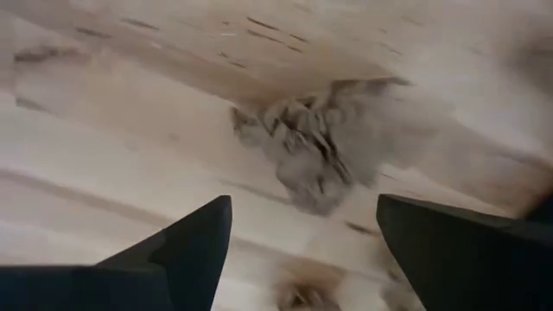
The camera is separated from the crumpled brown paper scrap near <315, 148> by 5.9 inches.
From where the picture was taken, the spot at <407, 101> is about 5.5 inches away.
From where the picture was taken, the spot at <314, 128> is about 5.7 inches away.
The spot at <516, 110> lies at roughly 5.5 inches from the camera.
